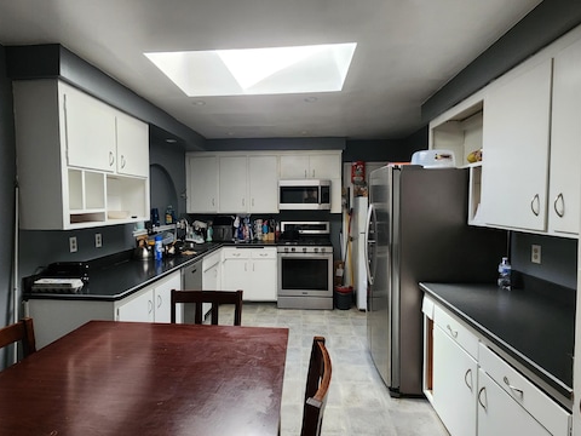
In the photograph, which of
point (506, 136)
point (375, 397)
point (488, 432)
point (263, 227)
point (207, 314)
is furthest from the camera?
point (263, 227)

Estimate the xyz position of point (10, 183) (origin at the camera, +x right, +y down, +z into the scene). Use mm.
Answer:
(-1717, -211, 1915)

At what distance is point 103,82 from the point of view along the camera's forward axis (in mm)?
2245

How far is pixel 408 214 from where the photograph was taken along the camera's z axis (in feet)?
7.75

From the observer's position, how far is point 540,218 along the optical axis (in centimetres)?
162

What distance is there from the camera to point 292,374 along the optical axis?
274cm

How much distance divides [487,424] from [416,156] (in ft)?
5.78

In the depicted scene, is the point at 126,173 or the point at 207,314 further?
the point at 207,314

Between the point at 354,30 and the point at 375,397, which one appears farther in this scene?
the point at 375,397

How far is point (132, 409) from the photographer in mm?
897

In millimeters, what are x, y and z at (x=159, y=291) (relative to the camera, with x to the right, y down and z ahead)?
(-1058, 586, 2573)

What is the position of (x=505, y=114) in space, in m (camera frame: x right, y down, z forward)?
(1.19, -0.58, 1.90)

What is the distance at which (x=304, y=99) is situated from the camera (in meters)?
2.93

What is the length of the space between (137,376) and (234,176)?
3837mm

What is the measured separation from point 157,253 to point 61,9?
224 cm

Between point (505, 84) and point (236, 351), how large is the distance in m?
2.00

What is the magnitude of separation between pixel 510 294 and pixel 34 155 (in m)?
3.05

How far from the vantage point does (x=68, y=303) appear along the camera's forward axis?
201 cm

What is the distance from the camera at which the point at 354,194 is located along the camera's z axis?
188 inches

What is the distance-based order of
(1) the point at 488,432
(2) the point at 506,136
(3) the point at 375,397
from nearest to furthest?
1. (1) the point at 488,432
2. (2) the point at 506,136
3. (3) the point at 375,397

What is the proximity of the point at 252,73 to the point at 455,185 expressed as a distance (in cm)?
186

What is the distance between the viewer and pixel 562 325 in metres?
1.60

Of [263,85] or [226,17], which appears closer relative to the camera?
[226,17]
